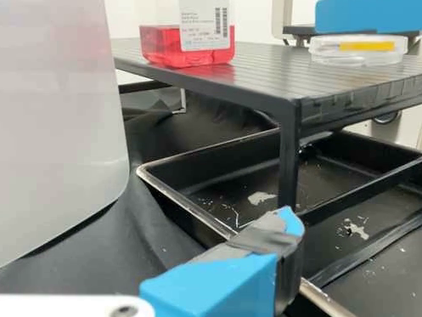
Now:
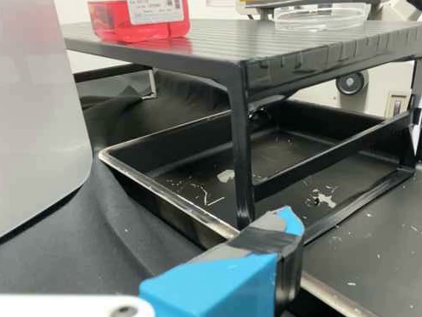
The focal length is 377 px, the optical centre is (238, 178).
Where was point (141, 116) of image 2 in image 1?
[172, 131]
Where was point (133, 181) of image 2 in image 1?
[170, 200]
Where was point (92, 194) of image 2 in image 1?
[129, 209]
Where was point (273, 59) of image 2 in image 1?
[326, 98]
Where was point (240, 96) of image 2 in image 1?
[292, 131]
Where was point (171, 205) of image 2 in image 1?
[208, 227]
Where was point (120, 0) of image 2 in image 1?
[172, 27]
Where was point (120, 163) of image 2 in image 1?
[157, 180]
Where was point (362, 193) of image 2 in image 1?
[395, 226]
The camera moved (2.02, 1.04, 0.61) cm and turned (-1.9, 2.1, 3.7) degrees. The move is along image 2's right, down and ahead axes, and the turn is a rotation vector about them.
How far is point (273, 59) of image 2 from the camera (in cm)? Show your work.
Same point in image 1: (326, 98)
Lens distortion: small
With the camera's turn undone = (326, 98) rotated by (1.9, -2.1, -3.7) degrees = (306, 80)
Parallax in x = 306 - 273 = 33 px
Pixels from centre = 306 - 238 = 68 px
Depth = (focal length · move right - pixels from centre · move ahead) / parallax = (377 · 2.02 - 68 · 0.61) / 33 = (761.54 - 41.48) / 33 = 720.06 / 33 = 21.8 cm
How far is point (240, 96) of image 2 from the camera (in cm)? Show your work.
Same point in image 1: (292, 131)
Lens distortion: small
With the camera's turn undone = (292, 131) rotated by (1.9, -2.1, -3.7) degrees = (275, 116)
Parallax in x = 275 - 240 = 35 px
Pixels from centre = 275 - 238 = 37 px
Depth = (focal length · move right - pixels from centre · move ahead) / parallax = (377 · 2.02 - 37 · 0.61) / 35 = (761.54 - 22.57) / 35 = 738.97 / 35 = 21.1 cm
